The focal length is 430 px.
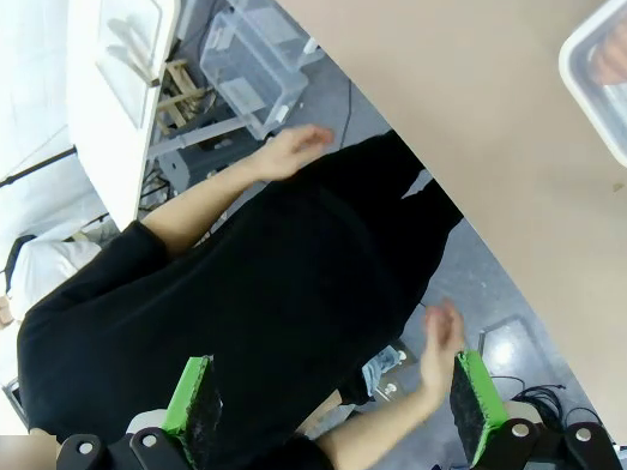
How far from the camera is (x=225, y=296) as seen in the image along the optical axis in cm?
53.8

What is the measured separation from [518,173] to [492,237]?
9.7 cm

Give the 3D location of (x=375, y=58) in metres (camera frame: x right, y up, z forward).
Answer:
(0.076, 0.219, 0.505)

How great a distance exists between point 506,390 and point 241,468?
172.8 cm

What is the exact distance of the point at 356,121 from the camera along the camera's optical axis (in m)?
1.793

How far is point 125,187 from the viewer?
137.3 cm

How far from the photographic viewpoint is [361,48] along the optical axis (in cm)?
51.1

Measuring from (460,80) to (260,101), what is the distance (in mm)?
1726

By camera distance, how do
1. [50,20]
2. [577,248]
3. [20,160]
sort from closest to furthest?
1. [577,248]
2. [50,20]
3. [20,160]

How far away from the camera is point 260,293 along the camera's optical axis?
0.557 m

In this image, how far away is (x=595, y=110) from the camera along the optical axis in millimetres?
310

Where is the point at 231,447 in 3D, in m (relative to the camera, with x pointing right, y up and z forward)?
(-0.099, -0.255, 0.474)

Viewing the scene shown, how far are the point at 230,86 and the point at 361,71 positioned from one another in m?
1.738

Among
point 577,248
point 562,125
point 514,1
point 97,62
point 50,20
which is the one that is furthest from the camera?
point 50,20

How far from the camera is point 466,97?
447 millimetres

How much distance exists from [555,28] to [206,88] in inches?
82.91

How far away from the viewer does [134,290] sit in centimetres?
52.1

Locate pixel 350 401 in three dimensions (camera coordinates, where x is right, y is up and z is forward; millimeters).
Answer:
(177, -797, 1983)

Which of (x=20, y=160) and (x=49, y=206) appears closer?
(x=20, y=160)

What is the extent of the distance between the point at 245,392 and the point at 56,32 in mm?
2067

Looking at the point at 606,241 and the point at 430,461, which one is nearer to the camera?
the point at 606,241

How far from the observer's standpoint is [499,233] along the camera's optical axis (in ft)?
1.634
